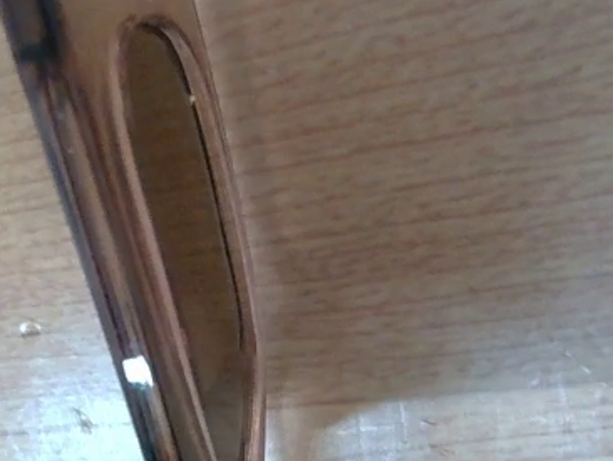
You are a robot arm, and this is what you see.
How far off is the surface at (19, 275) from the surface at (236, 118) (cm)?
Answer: ~4.6 centimetres
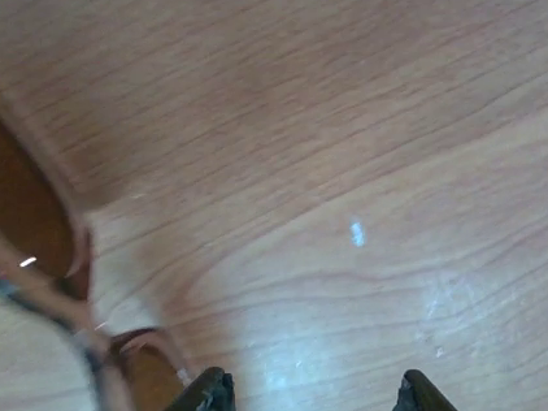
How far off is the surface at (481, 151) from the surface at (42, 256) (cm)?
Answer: ~10.8 centimetres
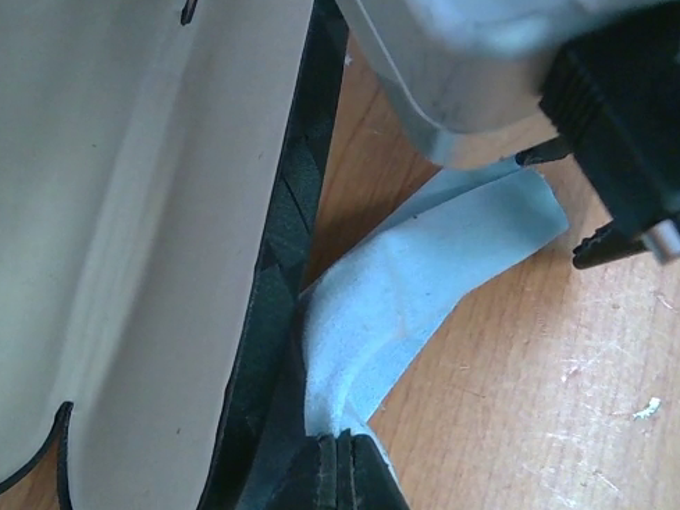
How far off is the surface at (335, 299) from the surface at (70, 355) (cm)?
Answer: ~6.7 centimetres
